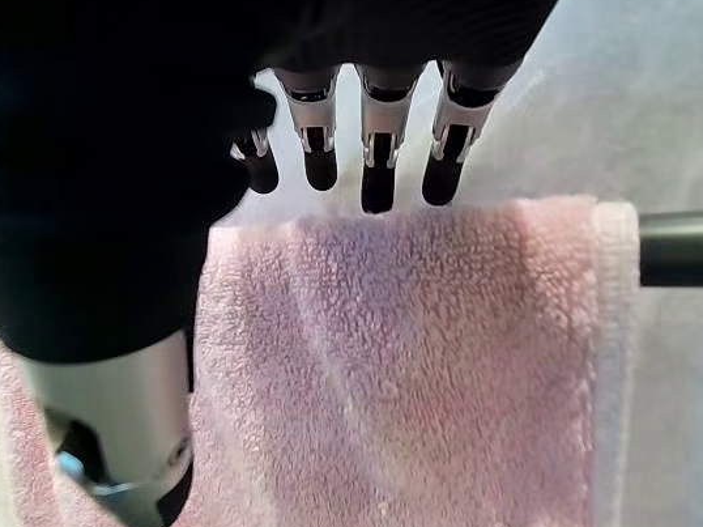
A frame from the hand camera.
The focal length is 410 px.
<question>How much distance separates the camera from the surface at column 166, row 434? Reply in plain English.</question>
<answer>7.2 cm, roughly.</answer>
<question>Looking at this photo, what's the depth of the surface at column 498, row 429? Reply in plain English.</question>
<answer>Roughly 12.7 cm.</answer>
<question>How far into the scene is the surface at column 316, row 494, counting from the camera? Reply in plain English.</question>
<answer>It's 14.1 cm away.</answer>
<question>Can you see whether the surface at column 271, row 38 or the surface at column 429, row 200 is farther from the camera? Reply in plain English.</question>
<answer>The surface at column 429, row 200 is farther.</answer>
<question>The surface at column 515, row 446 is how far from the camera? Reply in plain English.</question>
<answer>I'd estimate 12.7 cm.</answer>
